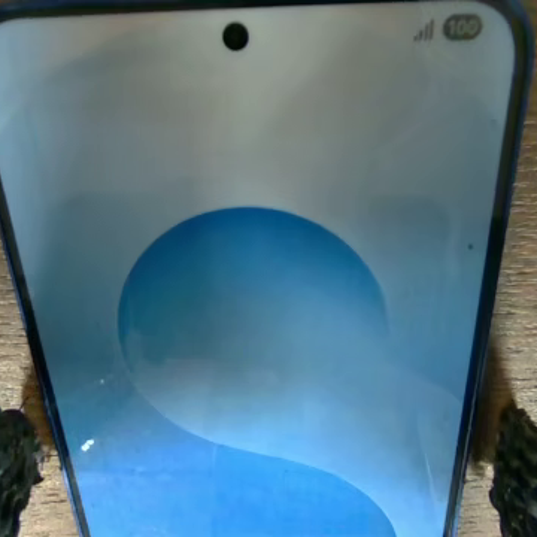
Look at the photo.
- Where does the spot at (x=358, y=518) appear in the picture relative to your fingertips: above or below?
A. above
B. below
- B. below
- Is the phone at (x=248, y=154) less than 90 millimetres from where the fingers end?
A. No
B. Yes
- B. Yes
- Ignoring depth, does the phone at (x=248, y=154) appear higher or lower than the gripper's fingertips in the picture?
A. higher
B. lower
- A. higher
